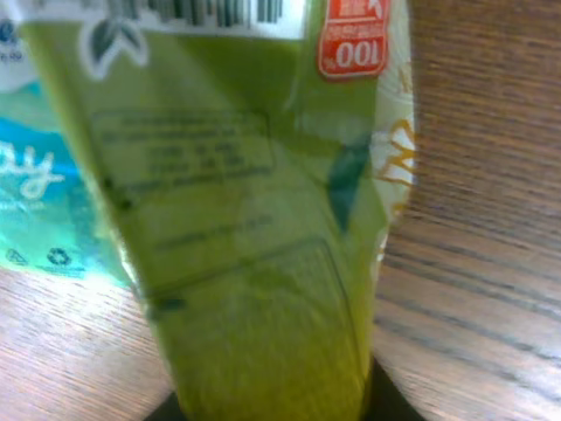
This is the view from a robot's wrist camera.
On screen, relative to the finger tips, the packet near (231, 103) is higher.
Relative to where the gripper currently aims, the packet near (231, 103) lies 1cm left and 6cm up.
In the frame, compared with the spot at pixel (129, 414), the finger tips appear higher.
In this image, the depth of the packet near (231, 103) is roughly 7cm.
